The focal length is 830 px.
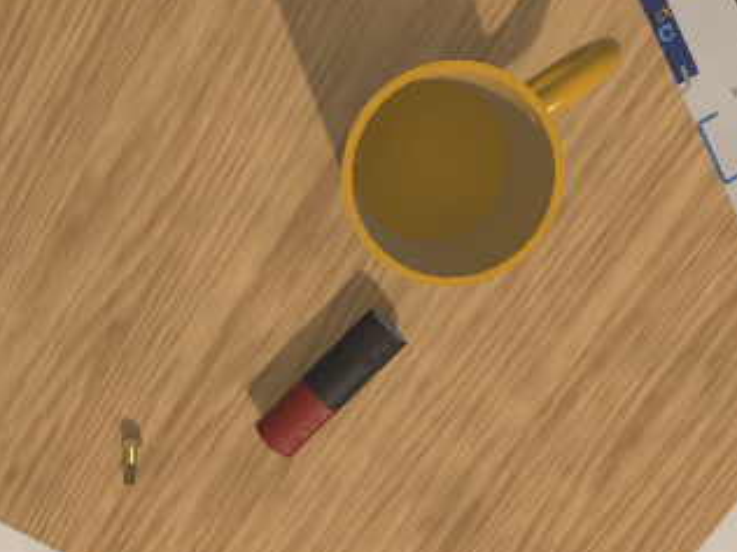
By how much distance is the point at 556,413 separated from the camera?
36.2 centimetres

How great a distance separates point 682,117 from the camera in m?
0.339

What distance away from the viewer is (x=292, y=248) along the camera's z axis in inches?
13.59

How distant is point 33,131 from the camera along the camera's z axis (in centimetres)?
33.4

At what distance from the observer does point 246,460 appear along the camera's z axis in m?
0.363

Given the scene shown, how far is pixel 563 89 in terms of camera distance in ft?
0.869

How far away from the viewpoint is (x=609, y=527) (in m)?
0.373

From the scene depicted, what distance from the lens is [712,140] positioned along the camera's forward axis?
340 millimetres

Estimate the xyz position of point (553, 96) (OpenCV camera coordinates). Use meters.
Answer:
(0.058, -0.055, 0.266)

